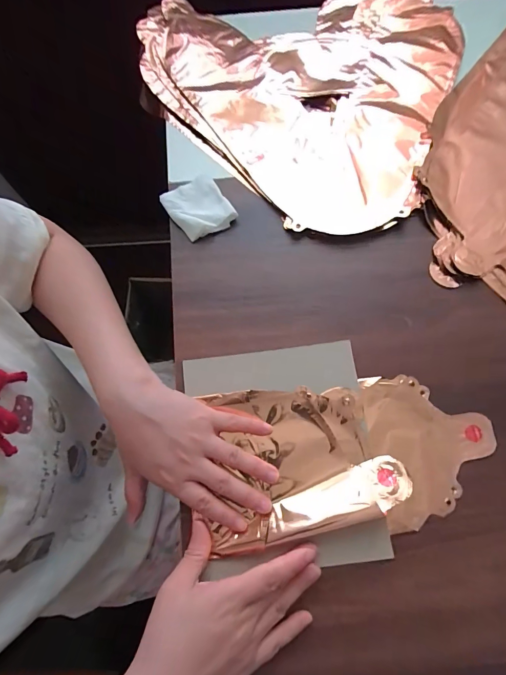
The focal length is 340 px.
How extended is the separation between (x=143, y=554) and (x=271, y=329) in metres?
0.336

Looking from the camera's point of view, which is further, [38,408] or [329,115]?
[329,115]

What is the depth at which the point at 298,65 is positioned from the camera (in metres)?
0.465

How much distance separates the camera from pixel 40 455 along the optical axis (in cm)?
27.8

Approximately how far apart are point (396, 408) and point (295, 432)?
9.7 cm

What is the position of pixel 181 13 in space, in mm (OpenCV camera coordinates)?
(-94, -425, 491)

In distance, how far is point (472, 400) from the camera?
0.310m

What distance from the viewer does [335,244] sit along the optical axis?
0.375m

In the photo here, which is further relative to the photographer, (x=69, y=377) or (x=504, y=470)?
(x=69, y=377)

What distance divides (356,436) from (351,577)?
0.115 m

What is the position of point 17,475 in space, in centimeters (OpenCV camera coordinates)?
(-18.0, 10.7, 24.9)

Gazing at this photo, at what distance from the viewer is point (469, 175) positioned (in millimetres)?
411

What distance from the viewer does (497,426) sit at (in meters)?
0.301

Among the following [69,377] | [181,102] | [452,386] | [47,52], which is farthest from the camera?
[47,52]

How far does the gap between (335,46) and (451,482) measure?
1.867 feet

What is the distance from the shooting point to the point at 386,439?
29.5 centimetres

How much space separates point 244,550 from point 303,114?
0.499 m

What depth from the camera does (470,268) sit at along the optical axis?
1.163ft

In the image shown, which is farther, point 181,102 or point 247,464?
point 181,102

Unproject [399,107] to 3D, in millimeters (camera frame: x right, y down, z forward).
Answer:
(179, -275, 435)

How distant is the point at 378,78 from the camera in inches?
18.19

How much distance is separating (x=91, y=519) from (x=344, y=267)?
1.298 feet

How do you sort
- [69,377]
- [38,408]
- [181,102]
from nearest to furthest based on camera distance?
[38,408] → [69,377] → [181,102]
